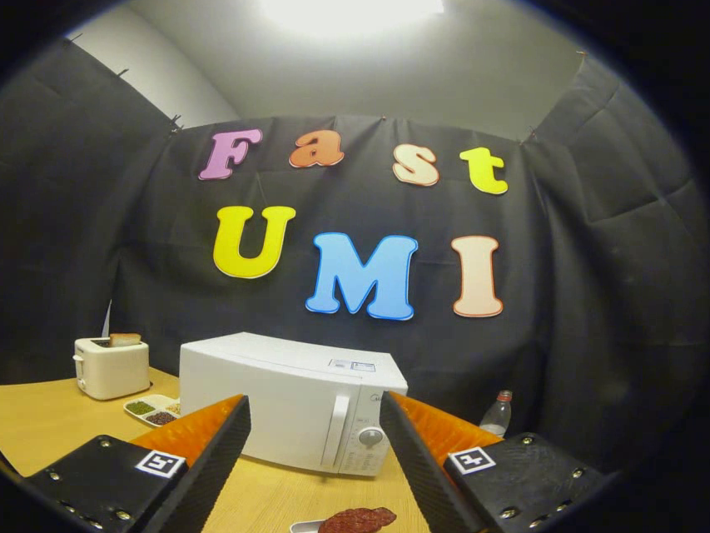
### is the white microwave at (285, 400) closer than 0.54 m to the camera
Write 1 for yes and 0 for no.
1

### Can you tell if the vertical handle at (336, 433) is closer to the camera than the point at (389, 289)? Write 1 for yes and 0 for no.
1

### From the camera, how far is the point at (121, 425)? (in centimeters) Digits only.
30.7

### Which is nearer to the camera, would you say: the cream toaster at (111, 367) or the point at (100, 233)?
cream toaster at (111, 367)

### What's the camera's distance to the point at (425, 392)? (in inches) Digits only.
27.0

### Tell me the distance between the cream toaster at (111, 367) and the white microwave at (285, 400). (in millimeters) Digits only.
466

